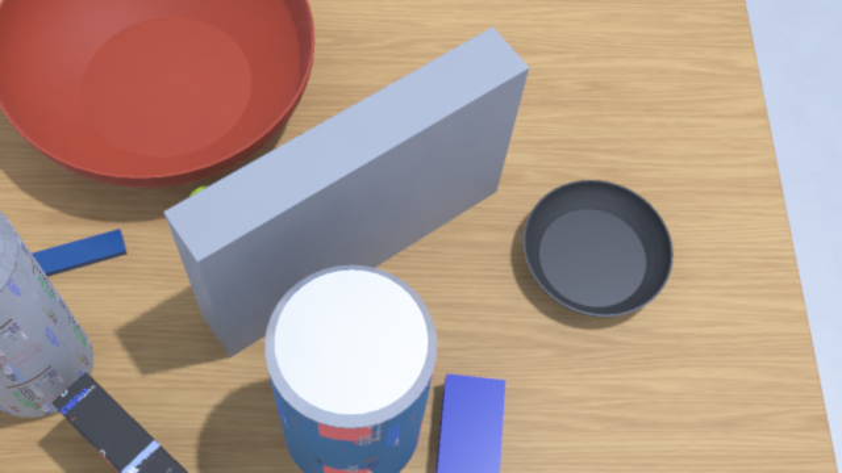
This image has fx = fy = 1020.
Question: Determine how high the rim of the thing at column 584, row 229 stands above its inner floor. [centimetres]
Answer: 1.4

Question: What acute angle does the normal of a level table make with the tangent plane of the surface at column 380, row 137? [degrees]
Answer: 90

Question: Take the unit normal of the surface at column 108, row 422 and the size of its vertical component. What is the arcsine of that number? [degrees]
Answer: 90

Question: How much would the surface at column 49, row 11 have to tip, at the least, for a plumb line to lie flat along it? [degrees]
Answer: 42

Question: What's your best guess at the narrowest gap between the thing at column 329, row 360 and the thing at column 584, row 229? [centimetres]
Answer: 8.3

